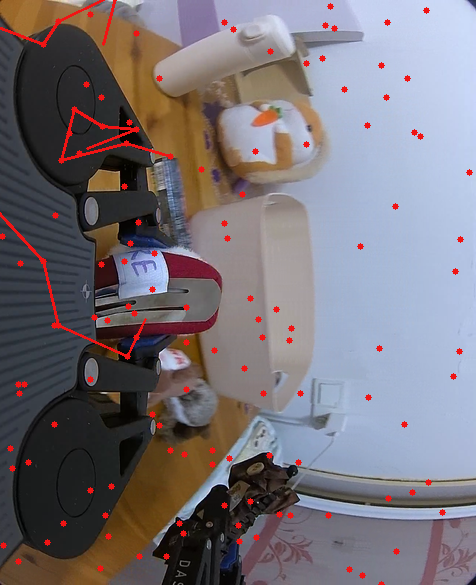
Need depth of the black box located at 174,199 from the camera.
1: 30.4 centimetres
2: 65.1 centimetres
1
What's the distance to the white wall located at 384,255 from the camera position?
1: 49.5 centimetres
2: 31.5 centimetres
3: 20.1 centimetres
1
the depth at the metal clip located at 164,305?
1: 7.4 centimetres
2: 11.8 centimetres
2
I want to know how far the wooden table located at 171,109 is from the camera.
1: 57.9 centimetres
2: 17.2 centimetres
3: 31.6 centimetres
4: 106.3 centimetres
3
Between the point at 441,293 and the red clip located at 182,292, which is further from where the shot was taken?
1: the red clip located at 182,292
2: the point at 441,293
2
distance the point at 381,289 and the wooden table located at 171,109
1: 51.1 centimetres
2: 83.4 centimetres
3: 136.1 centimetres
1
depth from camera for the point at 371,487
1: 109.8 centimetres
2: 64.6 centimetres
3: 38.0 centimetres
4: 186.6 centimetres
2
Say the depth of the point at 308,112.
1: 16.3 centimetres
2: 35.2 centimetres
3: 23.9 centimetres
2
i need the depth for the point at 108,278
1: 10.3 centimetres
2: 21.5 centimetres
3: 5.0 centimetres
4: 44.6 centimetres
1
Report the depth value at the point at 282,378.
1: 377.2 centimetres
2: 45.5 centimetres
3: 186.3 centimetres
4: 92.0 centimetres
2
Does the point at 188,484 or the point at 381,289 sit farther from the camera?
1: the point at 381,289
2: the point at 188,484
1
